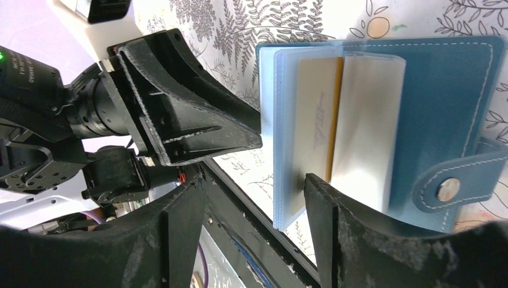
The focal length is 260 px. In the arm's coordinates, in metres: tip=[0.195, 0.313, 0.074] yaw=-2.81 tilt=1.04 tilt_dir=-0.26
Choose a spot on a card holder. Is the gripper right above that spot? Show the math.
Card holder: pixel (475, 53)
Spot straight below the gripper: (333, 151)
Gap right in the picture ~ 0.068 m
Gap up in the picture ~ 0.068 m
Picture right, in the arm's axes = (cos(yaw), sin(yaw)) = (cos(-2.81), sin(-2.81)) = (-0.946, -0.326)
Picture up, in the arm's axes = (-sin(yaw), cos(yaw)) = (0.326, -0.946)
Move = gap right * picture right + gap up * picture up = 0.068 * (-0.946, -0.326) + 0.068 * (0.326, -0.946) = (-0.042, -0.086) m
Goal = tip + move = (0.195, 0.313) + (-0.042, -0.086) = (0.153, 0.227) m
Length of the move = sqrt((-0.042)**2 + (-0.086)**2) = 0.096 m
Lined up (within 0.02 m)? 0.096 >= 0.02, so no
